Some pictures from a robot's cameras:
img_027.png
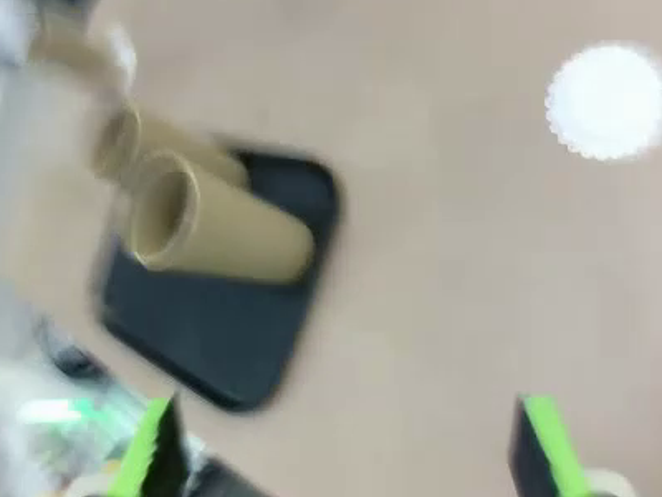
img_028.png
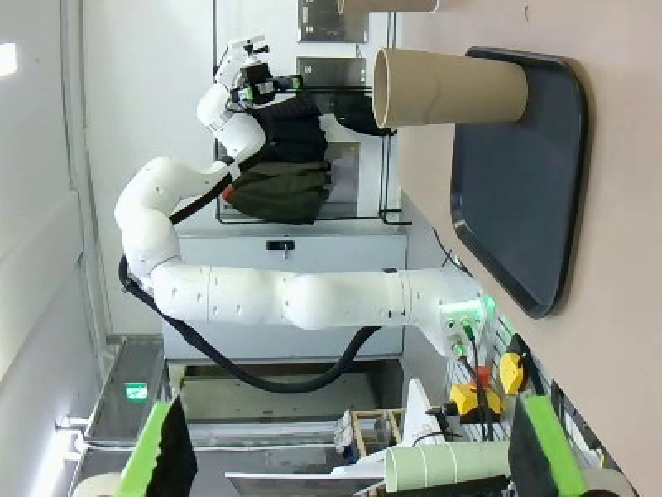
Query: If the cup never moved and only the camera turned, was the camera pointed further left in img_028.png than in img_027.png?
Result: Yes.
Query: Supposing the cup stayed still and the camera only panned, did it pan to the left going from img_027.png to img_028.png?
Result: Yes.
